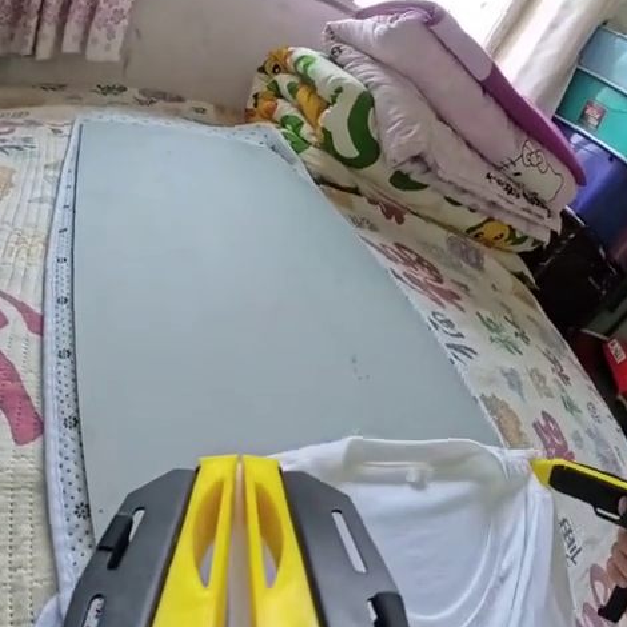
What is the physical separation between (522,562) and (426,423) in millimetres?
304

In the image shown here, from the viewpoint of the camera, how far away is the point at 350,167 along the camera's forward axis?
1537 millimetres

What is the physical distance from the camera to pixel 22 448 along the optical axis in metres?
0.314

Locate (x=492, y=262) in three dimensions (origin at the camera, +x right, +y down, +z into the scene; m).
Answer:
(0.954, -0.325, 1.987)

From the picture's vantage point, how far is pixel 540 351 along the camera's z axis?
1457 millimetres

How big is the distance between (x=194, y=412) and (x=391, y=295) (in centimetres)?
66.2

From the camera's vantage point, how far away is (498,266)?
2.001m

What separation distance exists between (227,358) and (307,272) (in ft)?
1.189

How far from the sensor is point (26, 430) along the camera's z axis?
33.2cm

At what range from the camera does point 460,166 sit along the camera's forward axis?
5.130ft

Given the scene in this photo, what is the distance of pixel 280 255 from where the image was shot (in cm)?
84.7

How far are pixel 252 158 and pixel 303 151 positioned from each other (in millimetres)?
247

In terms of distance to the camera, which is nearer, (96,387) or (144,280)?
(96,387)

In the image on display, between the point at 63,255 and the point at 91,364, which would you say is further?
the point at 63,255

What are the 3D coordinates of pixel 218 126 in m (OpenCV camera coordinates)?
(-0.400, -0.923, 1.729)

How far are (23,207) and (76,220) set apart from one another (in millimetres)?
160

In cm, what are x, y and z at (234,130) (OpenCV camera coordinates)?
(-31.9, -86.9, 168.9)

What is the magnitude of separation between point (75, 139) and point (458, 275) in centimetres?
142.9

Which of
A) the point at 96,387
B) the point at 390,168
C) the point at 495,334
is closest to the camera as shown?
the point at 96,387

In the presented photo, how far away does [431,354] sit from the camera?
2.788 ft

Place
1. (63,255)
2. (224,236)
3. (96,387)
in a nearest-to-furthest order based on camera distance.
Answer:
1. (96,387)
2. (63,255)
3. (224,236)

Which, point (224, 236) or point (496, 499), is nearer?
point (496, 499)

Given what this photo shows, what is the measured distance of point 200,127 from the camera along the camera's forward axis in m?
1.560
